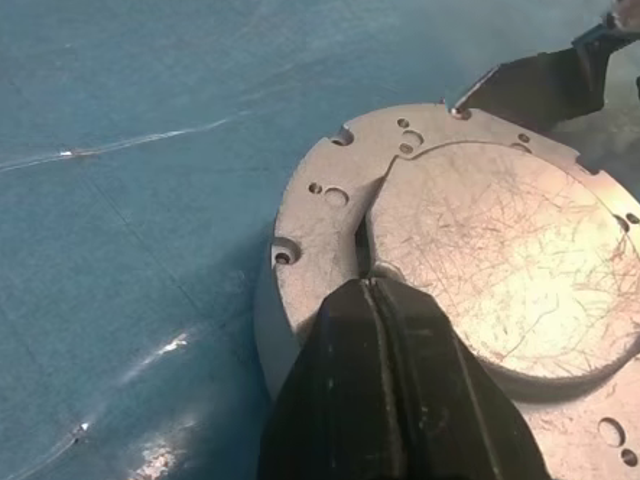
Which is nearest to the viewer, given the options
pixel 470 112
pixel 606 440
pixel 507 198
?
pixel 606 440

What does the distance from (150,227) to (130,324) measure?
0.028 meters

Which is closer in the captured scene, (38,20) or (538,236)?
(538,236)

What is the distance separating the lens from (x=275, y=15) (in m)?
0.221

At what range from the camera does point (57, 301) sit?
4.82 inches

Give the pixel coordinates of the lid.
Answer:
(516, 256)

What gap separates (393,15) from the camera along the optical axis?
0.251m

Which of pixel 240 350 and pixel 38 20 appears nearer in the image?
pixel 240 350

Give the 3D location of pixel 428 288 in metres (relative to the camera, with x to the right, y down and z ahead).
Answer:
(0.021, 0.010, 0.110)

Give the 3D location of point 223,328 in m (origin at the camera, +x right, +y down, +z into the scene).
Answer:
(-0.023, 0.021, 0.131)

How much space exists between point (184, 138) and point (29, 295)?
0.214ft

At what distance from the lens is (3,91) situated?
15.5 centimetres

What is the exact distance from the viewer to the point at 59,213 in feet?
0.449

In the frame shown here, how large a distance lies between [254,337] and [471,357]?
2.57 inches

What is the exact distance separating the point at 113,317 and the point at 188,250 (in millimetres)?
26

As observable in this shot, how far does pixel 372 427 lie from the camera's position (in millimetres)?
63

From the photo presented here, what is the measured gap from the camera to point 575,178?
14.4 cm

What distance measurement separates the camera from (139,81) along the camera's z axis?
0.572 ft
